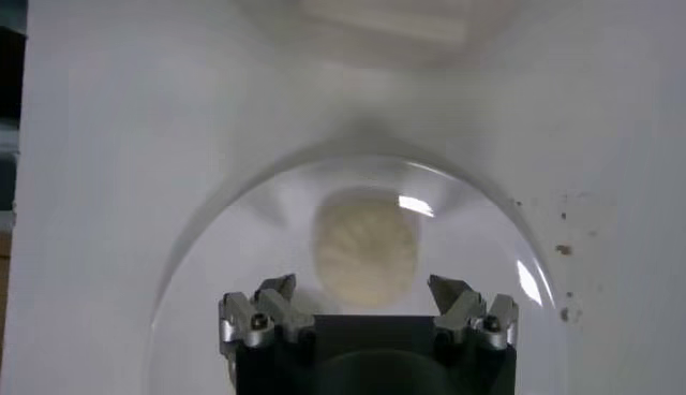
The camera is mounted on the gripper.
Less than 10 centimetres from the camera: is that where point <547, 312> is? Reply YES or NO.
NO
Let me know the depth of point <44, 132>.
around 27.0 centimetres
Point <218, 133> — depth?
around 28.3 centimetres
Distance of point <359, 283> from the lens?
around 28.3 centimetres
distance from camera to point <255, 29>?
around 29.0 centimetres
